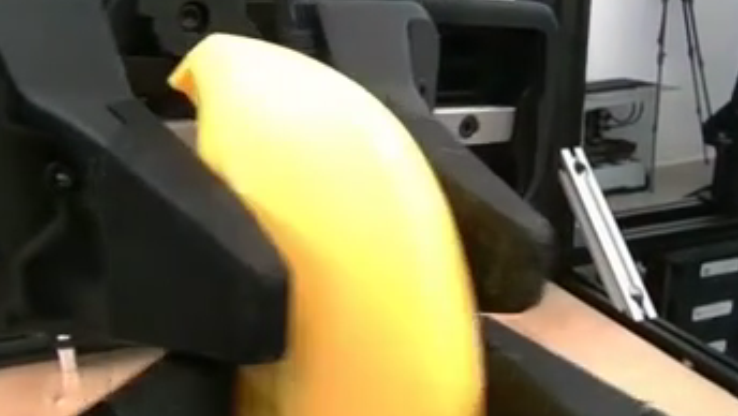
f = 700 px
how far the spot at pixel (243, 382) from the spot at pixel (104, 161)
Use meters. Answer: 0.037 metres
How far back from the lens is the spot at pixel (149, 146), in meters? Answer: 0.095 metres
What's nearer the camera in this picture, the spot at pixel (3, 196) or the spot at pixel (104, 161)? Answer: the spot at pixel (104, 161)
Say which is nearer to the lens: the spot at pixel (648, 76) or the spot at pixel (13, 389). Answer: the spot at pixel (13, 389)
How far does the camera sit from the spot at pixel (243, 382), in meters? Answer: 0.083 metres
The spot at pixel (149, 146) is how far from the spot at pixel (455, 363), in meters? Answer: 0.051 metres
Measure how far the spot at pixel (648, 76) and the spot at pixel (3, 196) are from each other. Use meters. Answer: 3.729 metres
